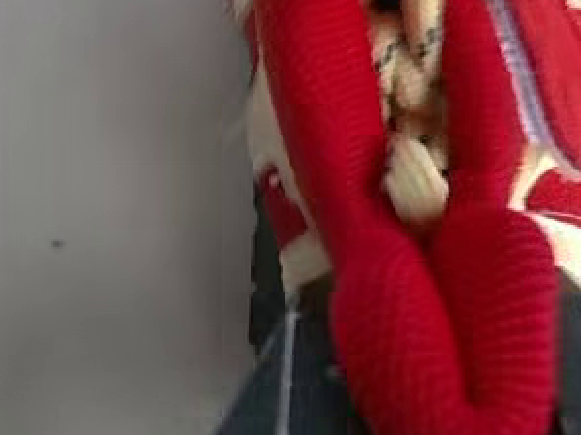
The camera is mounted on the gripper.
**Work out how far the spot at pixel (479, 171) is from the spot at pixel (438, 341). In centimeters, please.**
2.1 cm

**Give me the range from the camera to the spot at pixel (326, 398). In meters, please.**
0.065 m

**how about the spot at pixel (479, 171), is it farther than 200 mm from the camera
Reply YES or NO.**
NO

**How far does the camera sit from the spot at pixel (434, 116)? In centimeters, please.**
8.0 cm

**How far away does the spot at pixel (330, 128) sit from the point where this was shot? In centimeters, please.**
7.5 cm

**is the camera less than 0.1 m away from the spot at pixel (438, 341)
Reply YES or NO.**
YES

